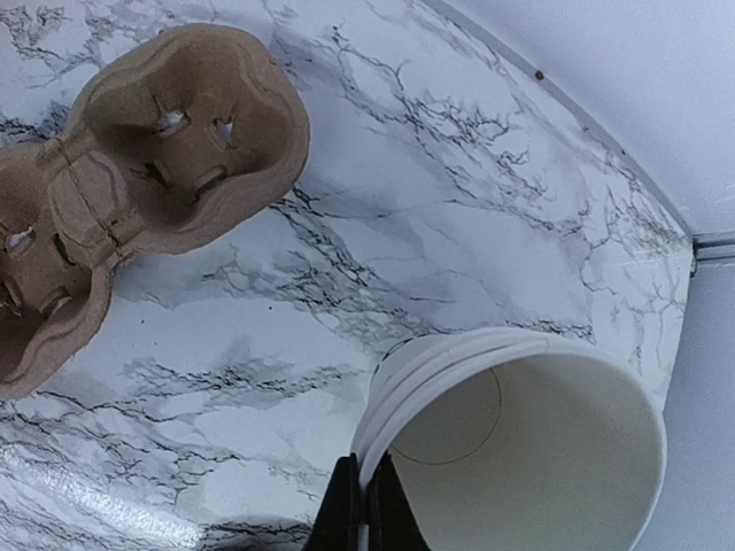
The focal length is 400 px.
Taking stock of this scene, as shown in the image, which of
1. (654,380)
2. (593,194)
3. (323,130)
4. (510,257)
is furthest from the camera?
(654,380)

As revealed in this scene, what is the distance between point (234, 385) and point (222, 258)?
0.225ft

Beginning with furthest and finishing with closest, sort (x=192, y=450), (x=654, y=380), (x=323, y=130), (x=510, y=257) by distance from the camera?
(x=654, y=380) → (x=510, y=257) → (x=323, y=130) → (x=192, y=450)

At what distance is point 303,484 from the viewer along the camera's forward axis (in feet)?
0.684

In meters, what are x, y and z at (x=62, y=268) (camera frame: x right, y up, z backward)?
(-0.157, 0.002, -0.170)

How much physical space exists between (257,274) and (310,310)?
35 mm

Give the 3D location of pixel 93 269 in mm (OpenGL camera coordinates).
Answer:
(-115, 1, -146)

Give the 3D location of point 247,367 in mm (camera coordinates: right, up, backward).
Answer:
(-60, -52, -204)

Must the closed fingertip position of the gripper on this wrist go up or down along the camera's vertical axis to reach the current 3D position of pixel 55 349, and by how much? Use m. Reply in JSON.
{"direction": "up", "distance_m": 0.019}

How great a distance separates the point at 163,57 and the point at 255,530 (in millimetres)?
263

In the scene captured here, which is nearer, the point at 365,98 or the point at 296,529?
the point at 296,529

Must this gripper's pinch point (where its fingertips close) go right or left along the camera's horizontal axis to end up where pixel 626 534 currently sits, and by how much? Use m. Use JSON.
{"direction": "right", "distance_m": 0.083}

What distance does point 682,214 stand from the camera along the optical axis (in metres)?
0.368

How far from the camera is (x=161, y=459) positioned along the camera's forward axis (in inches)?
7.26

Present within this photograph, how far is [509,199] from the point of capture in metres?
0.268

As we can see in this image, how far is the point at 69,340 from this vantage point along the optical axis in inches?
5.33

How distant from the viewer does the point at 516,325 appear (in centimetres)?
26.2

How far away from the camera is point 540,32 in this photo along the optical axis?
0.275 metres

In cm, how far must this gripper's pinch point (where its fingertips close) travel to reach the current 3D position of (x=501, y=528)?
6.0

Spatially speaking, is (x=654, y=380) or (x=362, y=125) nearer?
(x=362, y=125)

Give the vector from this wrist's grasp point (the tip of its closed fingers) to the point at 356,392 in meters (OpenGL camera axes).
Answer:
(-0.002, -0.018, -0.129)

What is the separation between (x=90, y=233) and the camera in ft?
0.466

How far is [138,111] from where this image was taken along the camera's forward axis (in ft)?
0.557

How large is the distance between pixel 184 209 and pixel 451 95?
19.5 centimetres

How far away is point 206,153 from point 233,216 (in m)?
0.063

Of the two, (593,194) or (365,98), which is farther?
(593,194)

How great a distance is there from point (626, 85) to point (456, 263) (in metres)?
0.247
